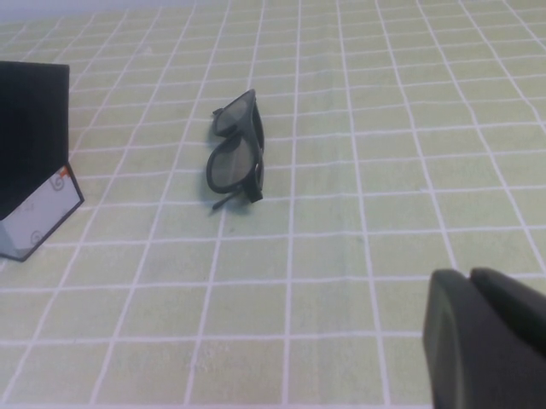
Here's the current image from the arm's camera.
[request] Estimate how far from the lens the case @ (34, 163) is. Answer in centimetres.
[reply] 36.0 cm
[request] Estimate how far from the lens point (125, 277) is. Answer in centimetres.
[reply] 33.0 cm
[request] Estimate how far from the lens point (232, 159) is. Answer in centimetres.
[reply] 38.5 cm
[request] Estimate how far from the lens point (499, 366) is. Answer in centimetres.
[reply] 7.4 cm
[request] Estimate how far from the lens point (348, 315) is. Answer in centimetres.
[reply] 29.1 cm
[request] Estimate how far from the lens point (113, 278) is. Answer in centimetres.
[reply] 33.0 cm
